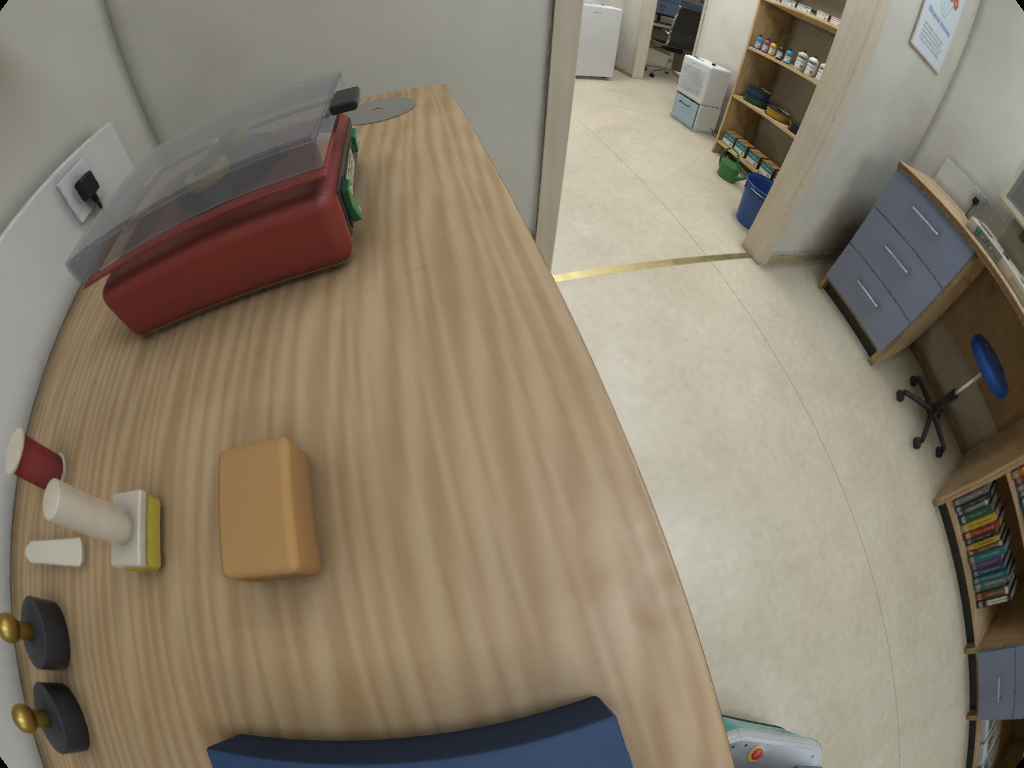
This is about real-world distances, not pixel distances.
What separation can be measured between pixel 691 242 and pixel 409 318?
1.78 meters

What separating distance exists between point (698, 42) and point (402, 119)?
3.59 m

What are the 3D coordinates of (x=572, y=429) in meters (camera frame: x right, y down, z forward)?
(0.033, 0.025, 0.208)

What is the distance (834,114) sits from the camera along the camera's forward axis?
0.82 m

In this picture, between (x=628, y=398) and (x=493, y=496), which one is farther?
(x=628, y=398)

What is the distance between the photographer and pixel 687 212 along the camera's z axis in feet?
5.74

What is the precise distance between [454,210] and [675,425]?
1.06 m

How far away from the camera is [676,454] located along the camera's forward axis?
1.10m

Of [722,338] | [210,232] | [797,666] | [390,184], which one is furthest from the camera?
[722,338]

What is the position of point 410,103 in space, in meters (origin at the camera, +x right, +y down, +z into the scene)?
(-0.154, -0.425, 0.456)

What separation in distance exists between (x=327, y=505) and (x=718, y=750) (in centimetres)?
25.6

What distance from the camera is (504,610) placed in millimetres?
160

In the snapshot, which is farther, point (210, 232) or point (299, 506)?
point (210, 232)

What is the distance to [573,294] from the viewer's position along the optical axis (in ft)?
4.61

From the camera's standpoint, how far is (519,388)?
22.0cm

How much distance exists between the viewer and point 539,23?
22.46 inches

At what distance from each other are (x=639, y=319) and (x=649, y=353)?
6.03 inches

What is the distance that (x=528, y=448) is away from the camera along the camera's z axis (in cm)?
20.2

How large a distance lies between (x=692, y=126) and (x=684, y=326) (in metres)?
2.29

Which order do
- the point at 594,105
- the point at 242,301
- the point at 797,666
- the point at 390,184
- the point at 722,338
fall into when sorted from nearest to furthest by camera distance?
the point at 242,301, the point at 390,184, the point at 797,666, the point at 722,338, the point at 594,105

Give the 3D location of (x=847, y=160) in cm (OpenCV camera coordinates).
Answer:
(151.0, -100.6, 102.7)

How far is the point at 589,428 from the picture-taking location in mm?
208

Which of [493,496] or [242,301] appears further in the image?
[242,301]
